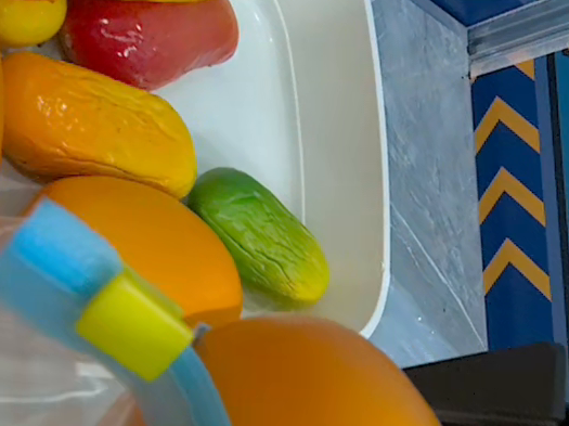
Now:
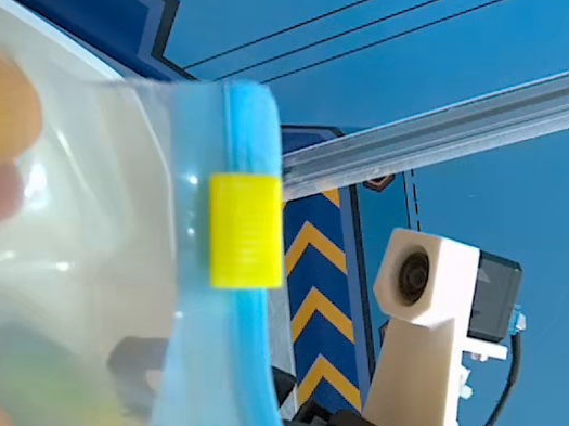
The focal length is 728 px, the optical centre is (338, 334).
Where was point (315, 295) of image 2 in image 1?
[504, 175]
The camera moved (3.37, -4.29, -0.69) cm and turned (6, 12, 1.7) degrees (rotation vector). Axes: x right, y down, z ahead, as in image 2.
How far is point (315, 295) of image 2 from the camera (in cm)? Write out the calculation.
Match in image 1: (504, 175)
Lens distortion: small, but non-square pixels can throw off triangulation
Depth ≈ 94.4 cm
